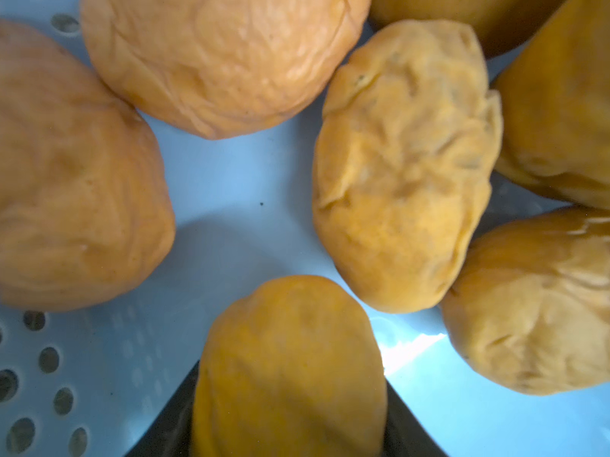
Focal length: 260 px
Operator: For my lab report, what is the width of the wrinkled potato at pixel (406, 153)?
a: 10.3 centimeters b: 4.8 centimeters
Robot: b
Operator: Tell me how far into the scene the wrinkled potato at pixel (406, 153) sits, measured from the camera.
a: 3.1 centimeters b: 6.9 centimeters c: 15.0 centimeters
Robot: b
